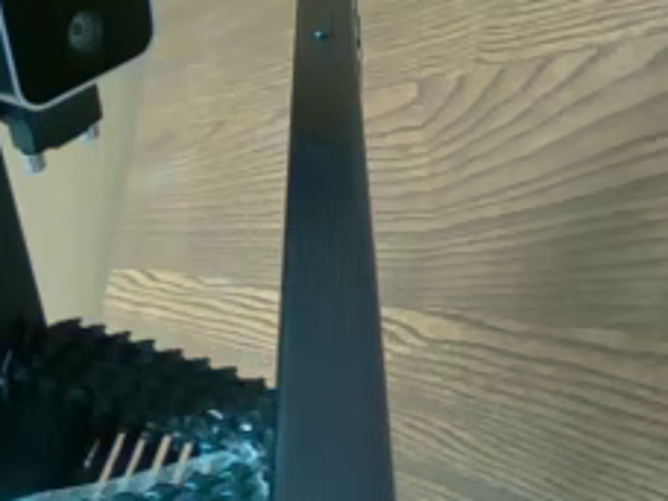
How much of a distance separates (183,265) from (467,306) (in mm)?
357

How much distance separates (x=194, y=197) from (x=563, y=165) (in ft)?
1.350

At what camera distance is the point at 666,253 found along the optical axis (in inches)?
13.92

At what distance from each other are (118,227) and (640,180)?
0.627 meters

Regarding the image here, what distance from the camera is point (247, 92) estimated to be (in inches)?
27.85

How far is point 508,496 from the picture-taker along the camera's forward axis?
404 mm

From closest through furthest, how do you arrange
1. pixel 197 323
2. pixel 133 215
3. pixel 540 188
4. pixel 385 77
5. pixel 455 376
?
pixel 540 188
pixel 455 376
pixel 385 77
pixel 197 323
pixel 133 215

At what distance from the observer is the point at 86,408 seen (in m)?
0.181

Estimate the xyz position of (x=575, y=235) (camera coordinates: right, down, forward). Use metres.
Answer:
(0.102, -0.006, 0.396)

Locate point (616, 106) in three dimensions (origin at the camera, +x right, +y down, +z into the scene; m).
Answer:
(0.117, -0.059, 0.389)

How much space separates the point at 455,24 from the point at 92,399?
14.34 inches

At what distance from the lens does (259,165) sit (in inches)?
26.37

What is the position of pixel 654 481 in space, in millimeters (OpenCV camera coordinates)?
(117, 84, 341)

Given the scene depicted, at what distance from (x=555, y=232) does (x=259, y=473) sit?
27.3 cm

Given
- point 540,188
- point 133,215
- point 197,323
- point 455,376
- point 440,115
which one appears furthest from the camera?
point 133,215

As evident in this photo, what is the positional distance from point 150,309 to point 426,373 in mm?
390

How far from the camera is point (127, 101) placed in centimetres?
94.9

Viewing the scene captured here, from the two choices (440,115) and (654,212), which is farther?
(440,115)

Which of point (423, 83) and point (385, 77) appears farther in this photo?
point (385, 77)

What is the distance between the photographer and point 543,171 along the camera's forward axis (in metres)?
0.419

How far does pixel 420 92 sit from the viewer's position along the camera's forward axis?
20.24 inches

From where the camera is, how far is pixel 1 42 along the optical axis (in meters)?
0.176

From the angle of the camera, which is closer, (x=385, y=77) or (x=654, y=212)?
(x=654, y=212)
